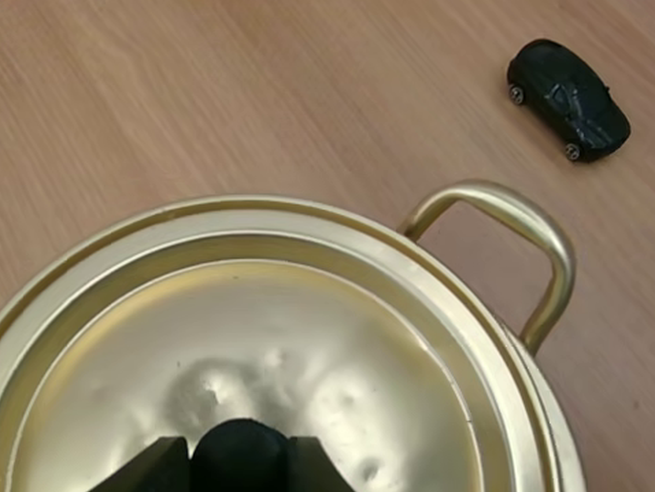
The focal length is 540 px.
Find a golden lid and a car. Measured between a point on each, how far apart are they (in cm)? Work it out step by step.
Golden lid: at (258, 352), depth ≈ 15.4 cm
Car: at (566, 100), depth ≈ 24.9 cm
Gap in the image plane ≈ 17.9 cm
Depth gap = 24.9 − 15.4 = 9.5 cm
Total distance = √(gap in the image plane² + depth gap²) = √(17.9² + 9.5²) = 20.3 cm
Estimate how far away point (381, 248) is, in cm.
16.1
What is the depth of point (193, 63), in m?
0.29
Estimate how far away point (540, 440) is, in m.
0.14
